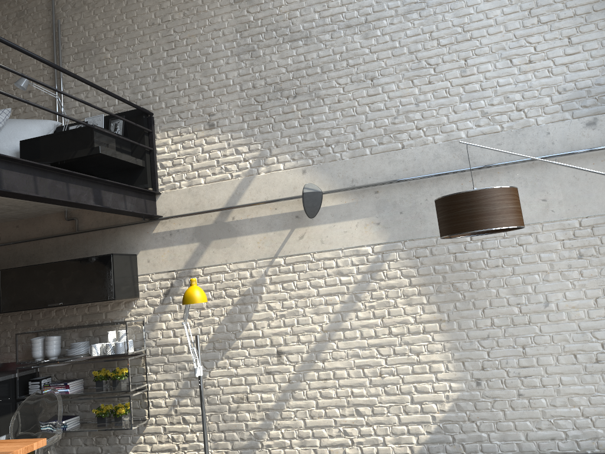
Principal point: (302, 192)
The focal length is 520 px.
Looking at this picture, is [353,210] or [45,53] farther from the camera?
[45,53]

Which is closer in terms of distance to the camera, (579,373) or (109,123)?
(579,373)

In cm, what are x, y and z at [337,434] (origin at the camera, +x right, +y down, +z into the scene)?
(29, 203, 439)

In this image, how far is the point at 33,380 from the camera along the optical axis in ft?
16.4

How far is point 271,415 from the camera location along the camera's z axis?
4.56m

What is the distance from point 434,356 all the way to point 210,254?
7.19ft

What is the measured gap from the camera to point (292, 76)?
194 inches

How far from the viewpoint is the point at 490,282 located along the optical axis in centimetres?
421

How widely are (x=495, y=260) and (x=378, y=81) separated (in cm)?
184

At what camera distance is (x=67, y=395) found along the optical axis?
4822 mm

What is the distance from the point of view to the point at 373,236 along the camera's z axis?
452 cm

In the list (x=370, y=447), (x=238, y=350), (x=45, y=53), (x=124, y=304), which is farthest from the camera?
(x=45, y=53)

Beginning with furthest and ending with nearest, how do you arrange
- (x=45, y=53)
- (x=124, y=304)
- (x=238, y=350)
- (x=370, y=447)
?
(x=45, y=53), (x=124, y=304), (x=238, y=350), (x=370, y=447)

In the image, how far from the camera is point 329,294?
456 cm

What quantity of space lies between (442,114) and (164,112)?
8.92 feet

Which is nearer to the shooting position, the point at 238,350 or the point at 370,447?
the point at 370,447

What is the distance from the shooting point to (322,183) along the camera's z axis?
4.71 meters

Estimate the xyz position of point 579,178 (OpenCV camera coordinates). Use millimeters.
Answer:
(2182, -116, 4121)

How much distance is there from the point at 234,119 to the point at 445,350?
281cm

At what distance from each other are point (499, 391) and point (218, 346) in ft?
7.94

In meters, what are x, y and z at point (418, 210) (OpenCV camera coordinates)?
(0.98, 0.15, 4.44)

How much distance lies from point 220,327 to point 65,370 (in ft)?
5.65

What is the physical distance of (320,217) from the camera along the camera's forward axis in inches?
184
